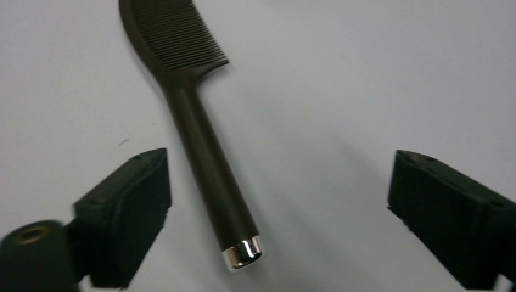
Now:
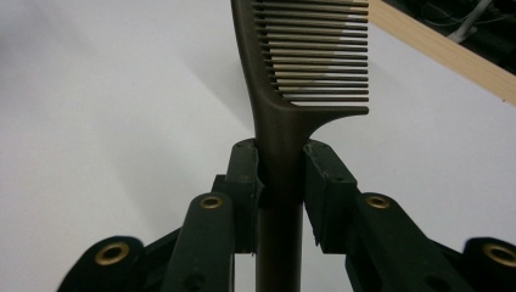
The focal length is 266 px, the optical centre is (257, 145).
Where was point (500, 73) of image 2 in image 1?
out of view
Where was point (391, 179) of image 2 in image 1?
[398, 18]
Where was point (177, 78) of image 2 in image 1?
out of view
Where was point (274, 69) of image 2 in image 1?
moved
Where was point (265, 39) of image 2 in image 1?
moved
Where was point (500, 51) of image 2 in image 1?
out of view
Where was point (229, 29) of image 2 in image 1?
out of view
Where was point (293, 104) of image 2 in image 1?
moved
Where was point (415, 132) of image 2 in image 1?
out of view
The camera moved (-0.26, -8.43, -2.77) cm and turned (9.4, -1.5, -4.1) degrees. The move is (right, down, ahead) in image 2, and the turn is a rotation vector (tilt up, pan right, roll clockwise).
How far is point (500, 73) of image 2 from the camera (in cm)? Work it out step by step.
Match in image 1: out of view, so can't triangulate
Depth by eye: about 34.7 cm
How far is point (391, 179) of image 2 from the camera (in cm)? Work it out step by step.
Match in image 1: (398, 18)
Lens distortion: small
Without the rotation = (398, 18) rotated by (-9.4, 1.5, 4.1) degrees = (405, 77)
Parallax in y = 77 - 179 = -102 px
Pixels from centre = 77 - 145 = -68 px
Depth = (focal length * move down - pixels from centre * move ahead) / parallax = (266 * (-8.43) - (-68) * (-2.77)) / (-102) = (-2242.38 - 188.36) / (-102) = -2430.74 / (-102) = 23.8 cm
